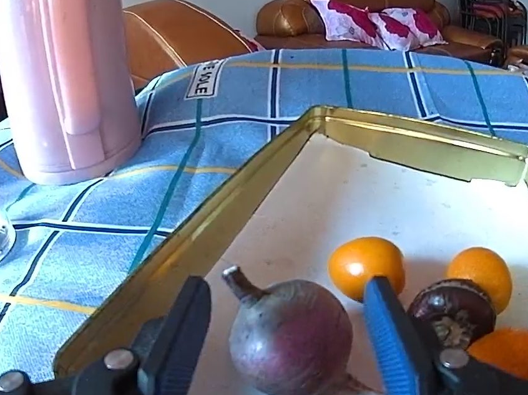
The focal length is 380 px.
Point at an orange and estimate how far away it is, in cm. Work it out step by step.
Location: (361, 259)
Endpoints: (329, 276), (403, 260)
Size in pixels = sqrt((403 - 329)**2 + (276 - 260)**2) = 76 px
Real size ~ 3.8 cm
Distance from the camera = focal length * real size / size in pixels = 380 * 3.8 / 76 = 19.0 cm
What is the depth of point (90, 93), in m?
0.24
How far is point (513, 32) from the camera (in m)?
3.21
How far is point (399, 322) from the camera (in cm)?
9.0
